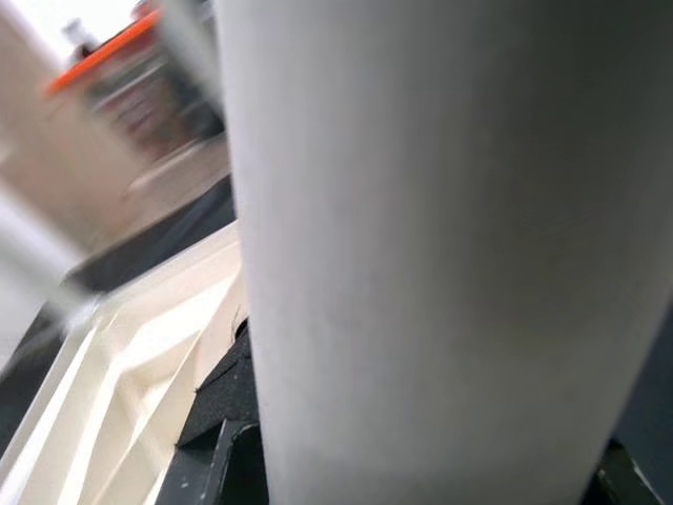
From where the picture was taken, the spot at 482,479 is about 2.2 inches away.
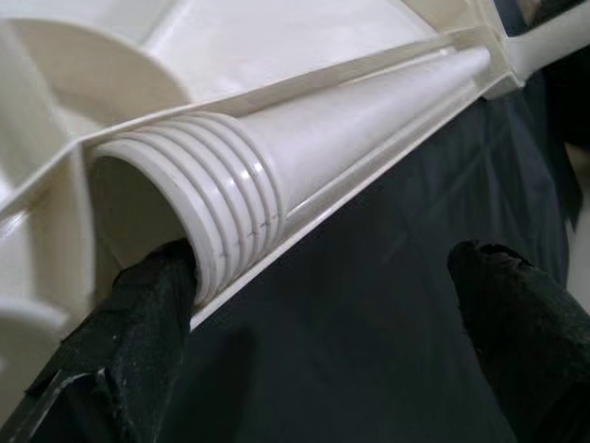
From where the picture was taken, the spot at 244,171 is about 3.7 inches away.
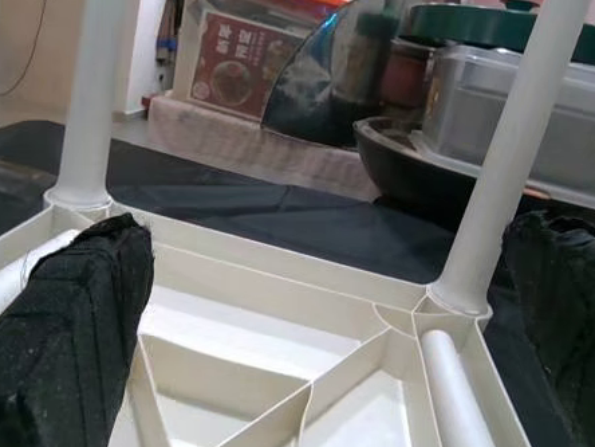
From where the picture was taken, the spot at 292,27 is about 42.7 inches away.
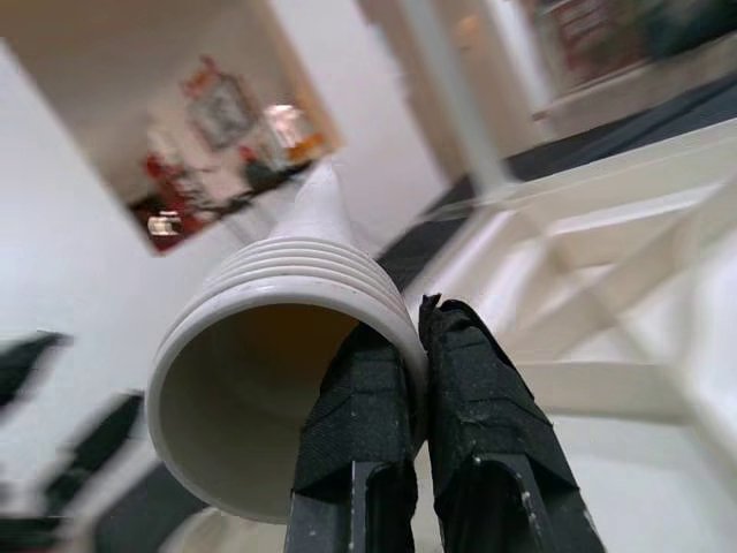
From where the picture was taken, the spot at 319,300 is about 2.8 inches away.
